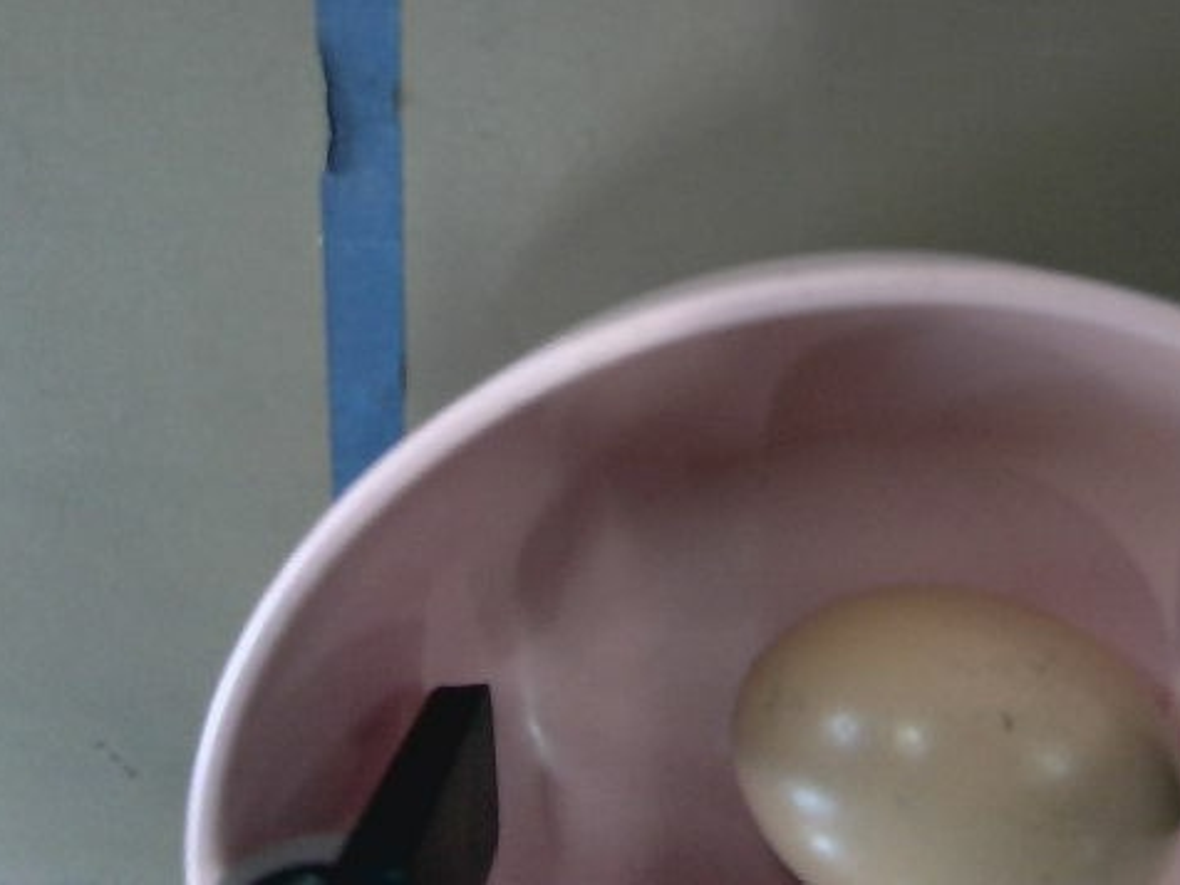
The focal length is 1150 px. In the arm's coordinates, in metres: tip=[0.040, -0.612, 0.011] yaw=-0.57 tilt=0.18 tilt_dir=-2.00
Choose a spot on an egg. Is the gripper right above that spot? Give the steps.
Egg: at (933, 735)
Spot straight below the gripper: (834, 705)
Gap right in the image ≈ 0.010 m
Gap up in the image ≈ 0.010 m (measured in the arm's xy plane; from this camera angle, the point appears below the landing spot)
Image right, in the arm's axes = (cos(yaw), sin(yaw)) = (cos(-0.57), sin(-0.57)) = (0.842, -0.540)
Image up, in the arm's axes = (-sin(yaw), cos(yaw)) = (0.540, 0.842)
Move = gap right · image right + gap up · image up = 0.010 · (0.842, -0.540) + 0.010 · (0.540, 0.842) = (0.014, 0.003) m
New position = tip + move = (0.040, -0.612) + (0.014, 0.003) = (0.054, -0.609) m
Length of the move = √(0.014² + 0.003²) = 0.014 m
Lined up (within 0.02 m)? 0.014 < 0.02, so yes
